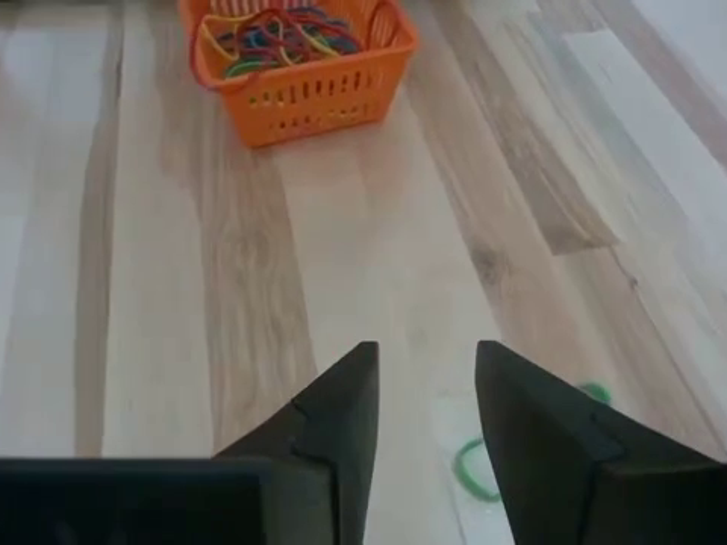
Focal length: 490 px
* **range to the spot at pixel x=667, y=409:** 21.2 cm
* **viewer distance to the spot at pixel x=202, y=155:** 28.7 cm
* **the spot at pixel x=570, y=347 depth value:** 22.7 cm
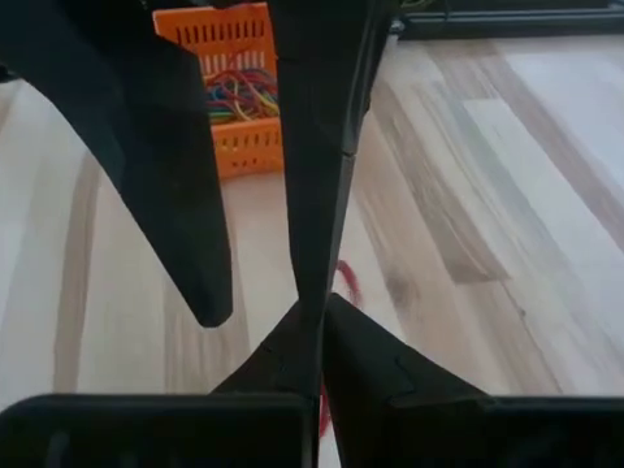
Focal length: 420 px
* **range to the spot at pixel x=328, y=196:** 8.0 cm
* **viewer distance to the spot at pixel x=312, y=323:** 8.6 cm
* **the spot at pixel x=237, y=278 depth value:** 25.3 cm
